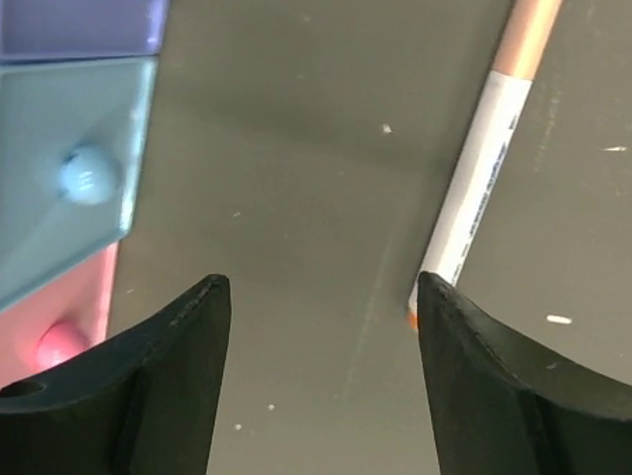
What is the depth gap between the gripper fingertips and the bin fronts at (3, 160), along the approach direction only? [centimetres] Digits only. 2.2
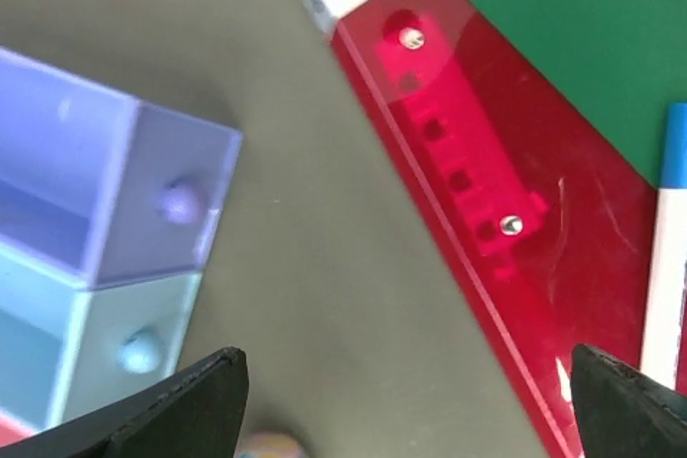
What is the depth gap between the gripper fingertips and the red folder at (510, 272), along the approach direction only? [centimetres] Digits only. 7.5
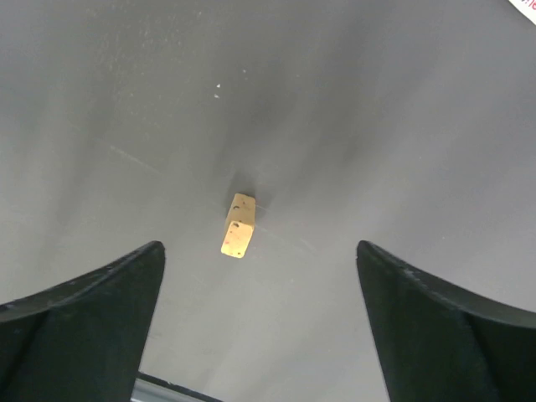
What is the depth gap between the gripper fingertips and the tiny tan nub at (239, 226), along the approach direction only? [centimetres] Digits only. 2.0
